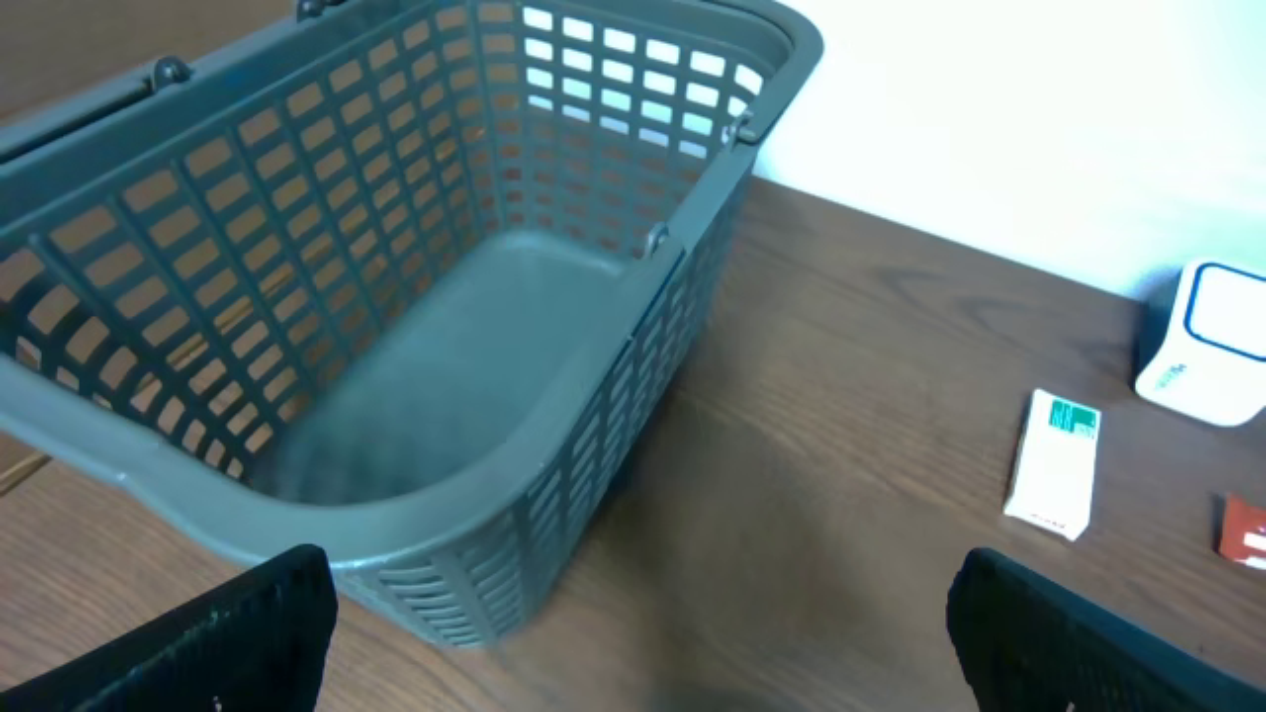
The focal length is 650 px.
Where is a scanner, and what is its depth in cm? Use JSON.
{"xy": [1209, 347], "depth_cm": 52.1}
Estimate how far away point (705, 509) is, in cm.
48.9
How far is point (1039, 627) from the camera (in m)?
0.076
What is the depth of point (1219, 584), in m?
0.462
